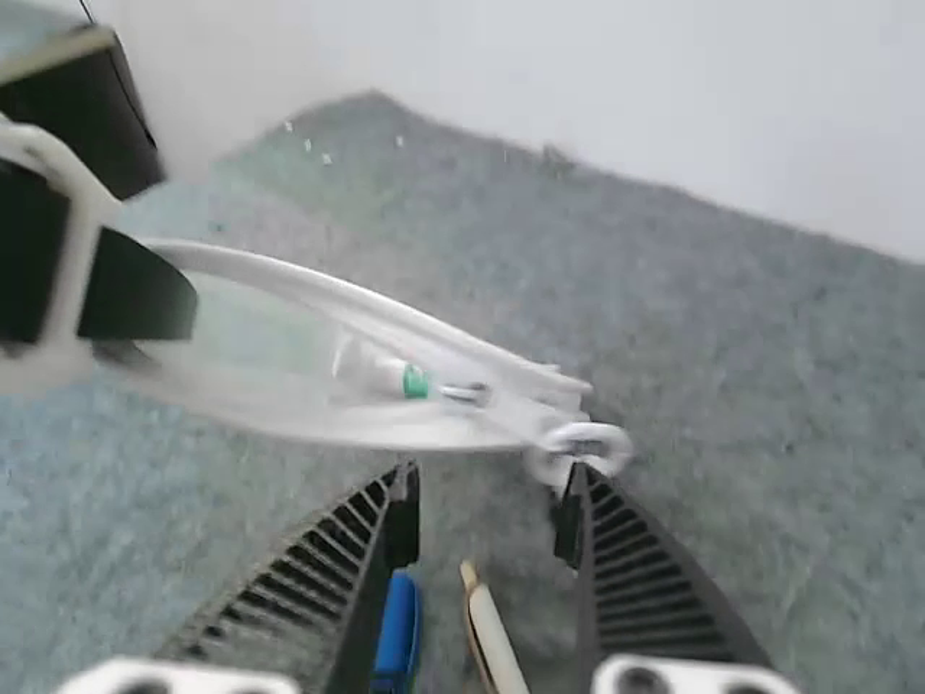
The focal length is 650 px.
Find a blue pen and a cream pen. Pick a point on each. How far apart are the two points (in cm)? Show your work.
Blue pen: pixel (393, 629), depth ≈ 25.4 cm
Cream pen: pixel (490, 633), depth ≈ 24.8 cm
Gap in the image plane ≈ 3.8 cm
Depth gap = 25.4 - 24.8 = 0.6 cm
Distance = sqrt(gap in the image plane^2 + depth gap^2) = sqrt(3.8^2 + 0.6^2) = 3.8 cm
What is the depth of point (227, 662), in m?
0.076
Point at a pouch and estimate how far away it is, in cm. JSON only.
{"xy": [291, 363], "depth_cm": 18.7}
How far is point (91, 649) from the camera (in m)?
0.271
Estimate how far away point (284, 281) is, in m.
0.177
